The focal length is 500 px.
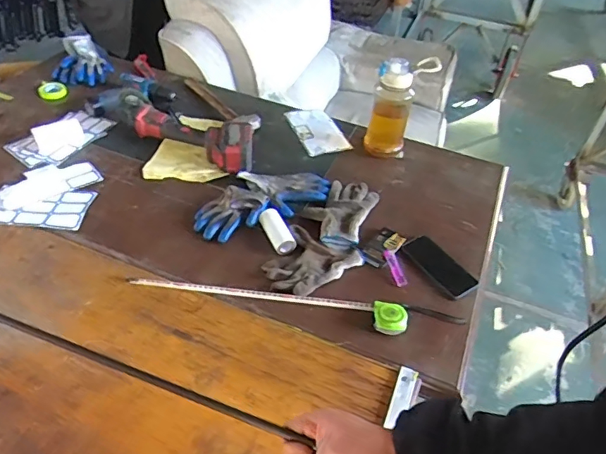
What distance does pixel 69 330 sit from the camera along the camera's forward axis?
83.2 cm

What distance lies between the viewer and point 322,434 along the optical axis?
1.675 feet

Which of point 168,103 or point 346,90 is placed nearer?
point 168,103

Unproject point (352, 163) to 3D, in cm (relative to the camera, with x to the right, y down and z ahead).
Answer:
(12.1, -15.4, 121.2)

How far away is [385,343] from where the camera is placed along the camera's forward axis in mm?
877

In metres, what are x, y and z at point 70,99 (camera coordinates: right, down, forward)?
(-0.626, -0.342, 1.337)

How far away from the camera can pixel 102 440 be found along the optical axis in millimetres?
719

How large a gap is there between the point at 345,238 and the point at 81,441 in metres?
0.567

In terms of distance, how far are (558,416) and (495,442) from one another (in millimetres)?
67

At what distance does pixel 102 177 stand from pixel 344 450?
0.870 m

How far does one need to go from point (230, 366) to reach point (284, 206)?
374 mm

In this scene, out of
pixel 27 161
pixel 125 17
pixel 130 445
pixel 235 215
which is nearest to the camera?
pixel 130 445

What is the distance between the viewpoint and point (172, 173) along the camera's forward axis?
45.12 inches

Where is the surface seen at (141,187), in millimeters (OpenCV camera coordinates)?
(-357, -87, 1102)

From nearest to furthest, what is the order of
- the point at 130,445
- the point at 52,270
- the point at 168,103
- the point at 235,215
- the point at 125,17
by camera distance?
1. the point at 130,445
2. the point at 52,270
3. the point at 235,215
4. the point at 168,103
5. the point at 125,17

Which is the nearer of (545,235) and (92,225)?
(92,225)

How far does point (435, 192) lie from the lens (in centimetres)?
113.9

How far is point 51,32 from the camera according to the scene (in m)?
2.194

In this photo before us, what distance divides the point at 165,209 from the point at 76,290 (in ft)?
0.794

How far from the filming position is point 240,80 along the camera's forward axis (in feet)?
5.172

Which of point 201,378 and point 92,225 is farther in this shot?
point 92,225

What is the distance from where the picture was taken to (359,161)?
1222 mm

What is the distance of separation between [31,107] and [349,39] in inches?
54.93
